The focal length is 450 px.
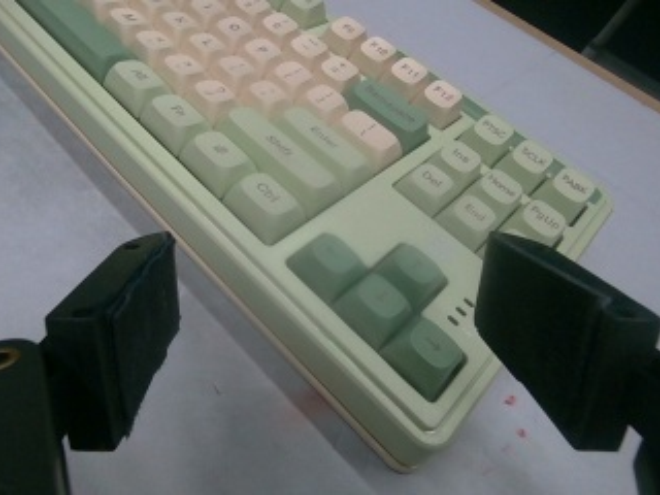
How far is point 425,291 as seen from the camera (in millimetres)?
139

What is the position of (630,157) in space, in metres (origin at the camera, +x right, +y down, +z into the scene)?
(0.193, -0.058, 0.306)

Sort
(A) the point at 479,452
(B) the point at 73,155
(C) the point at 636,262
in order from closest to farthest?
(A) the point at 479,452
(B) the point at 73,155
(C) the point at 636,262

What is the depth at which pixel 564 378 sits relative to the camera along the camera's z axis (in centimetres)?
8.1

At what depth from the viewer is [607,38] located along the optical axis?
55.13 inches

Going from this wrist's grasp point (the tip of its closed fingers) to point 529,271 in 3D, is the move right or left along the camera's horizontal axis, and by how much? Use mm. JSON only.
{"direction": "right", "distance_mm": 39}

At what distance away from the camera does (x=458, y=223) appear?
0.528 ft

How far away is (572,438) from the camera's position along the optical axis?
7.9 cm

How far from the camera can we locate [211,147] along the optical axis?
0.146 m

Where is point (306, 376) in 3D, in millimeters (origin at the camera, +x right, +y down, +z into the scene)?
(-7, 39, 134)

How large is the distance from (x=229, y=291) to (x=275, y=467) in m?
0.053

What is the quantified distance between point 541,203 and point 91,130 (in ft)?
0.551

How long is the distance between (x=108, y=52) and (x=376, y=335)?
14.2 centimetres

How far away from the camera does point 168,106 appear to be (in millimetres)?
153

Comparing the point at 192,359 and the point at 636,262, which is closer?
the point at 192,359

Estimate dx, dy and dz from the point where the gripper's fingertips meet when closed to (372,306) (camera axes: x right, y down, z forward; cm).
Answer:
(1.3, 0.8, 1.4)

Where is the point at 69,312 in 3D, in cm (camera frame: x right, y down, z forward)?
(-3.9, 1.0, 6.4)

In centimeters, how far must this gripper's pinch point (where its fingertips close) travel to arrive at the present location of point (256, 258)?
3.0

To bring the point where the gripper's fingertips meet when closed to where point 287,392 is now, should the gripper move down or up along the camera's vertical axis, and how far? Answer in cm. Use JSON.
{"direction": "down", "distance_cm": 3.5}

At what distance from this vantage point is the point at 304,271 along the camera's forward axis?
133 millimetres

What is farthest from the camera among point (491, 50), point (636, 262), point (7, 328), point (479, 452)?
point (491, 50)

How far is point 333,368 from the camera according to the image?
125 millimetres

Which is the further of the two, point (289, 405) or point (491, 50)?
point (491, 50)

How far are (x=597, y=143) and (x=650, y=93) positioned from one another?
1.395 m

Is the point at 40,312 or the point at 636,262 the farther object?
the point at 636,262

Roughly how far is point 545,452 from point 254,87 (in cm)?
16.4

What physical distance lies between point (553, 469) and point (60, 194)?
188mm
